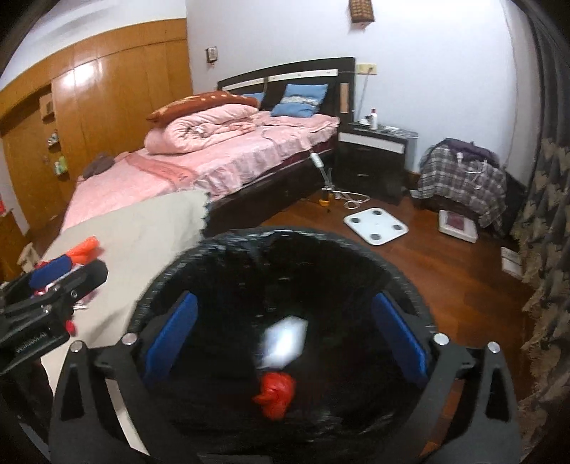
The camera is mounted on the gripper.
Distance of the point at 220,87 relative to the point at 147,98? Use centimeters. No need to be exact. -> 123
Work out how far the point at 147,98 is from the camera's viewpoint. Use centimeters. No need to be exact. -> 231
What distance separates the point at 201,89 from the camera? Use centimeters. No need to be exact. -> 264
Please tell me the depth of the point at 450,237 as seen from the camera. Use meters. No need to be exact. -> 1.02
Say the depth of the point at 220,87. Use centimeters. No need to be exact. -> 230
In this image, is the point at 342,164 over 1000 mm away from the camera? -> yes
